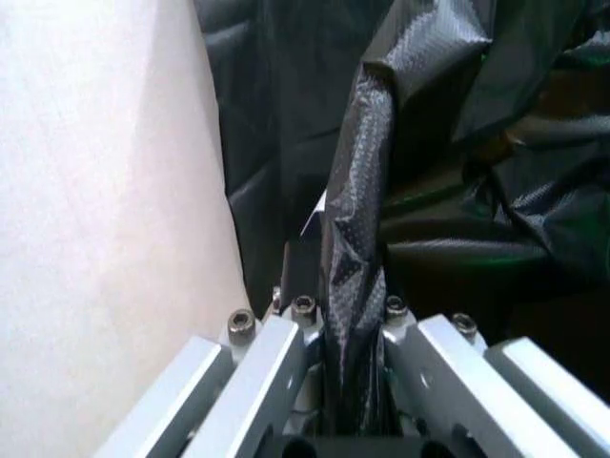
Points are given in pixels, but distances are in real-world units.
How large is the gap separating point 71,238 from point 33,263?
0.032m

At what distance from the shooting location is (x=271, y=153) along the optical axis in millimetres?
296

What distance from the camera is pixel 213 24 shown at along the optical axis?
0.232 m

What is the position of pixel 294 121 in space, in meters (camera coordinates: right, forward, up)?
(-0.008, 0.308, 0.083)

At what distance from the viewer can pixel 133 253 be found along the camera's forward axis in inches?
11.70

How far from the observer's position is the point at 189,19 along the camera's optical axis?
273 millimetres

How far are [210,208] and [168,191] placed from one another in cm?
4.4

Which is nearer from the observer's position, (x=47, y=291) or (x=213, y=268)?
(x=47, y=291)

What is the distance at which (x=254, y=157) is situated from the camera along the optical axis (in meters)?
0.281

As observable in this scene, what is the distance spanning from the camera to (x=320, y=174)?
329 mm

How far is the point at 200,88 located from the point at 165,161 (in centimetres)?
6.2

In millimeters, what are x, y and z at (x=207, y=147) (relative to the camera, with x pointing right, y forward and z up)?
(-96, 308, 63)

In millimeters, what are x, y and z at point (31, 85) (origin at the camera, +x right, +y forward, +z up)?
(-209, 233, 85)

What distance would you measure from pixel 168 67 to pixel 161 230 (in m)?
0.116

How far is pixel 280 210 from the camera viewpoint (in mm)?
320

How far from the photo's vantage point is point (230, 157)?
0.267 m

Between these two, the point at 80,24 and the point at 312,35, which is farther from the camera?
the point at 312,35

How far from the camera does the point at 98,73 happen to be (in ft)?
0.823

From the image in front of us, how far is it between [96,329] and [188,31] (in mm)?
231

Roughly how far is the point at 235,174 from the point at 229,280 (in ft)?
0.383
